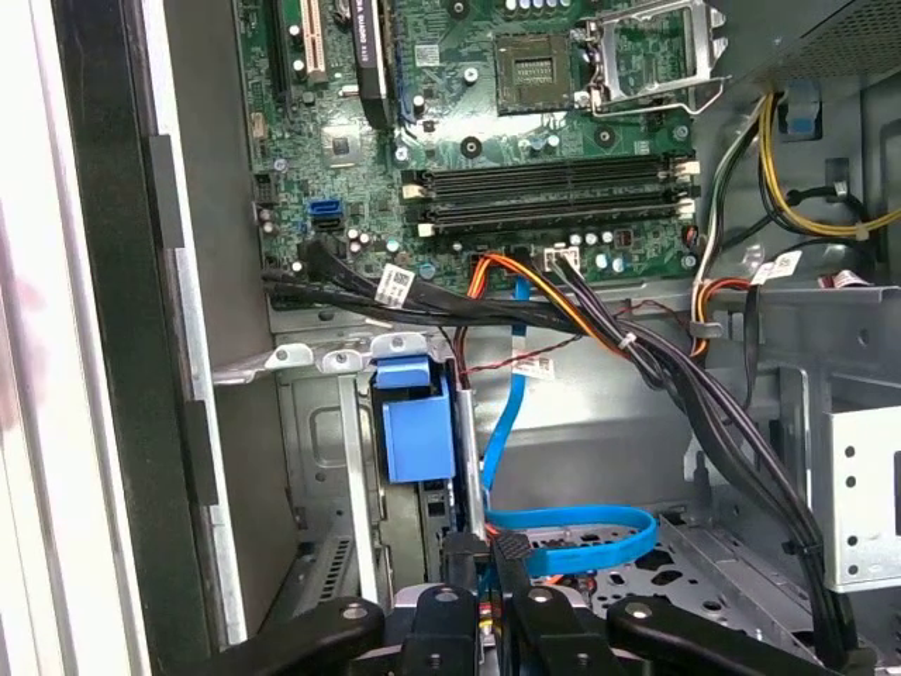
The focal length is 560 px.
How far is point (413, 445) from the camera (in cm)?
17.8
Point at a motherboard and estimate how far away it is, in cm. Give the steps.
Pixel: (430, 134)
Opposite edges: (251, 145), (691, 145)
Apparent span = 691 - 251 = 440 px
Actual span ≈ 24.5 cm
Depth = focal length · actual span / apparent span = 560 · 24.5 / 440 = 31.2 cm
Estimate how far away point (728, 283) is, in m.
0.29
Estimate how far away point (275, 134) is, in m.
0.30
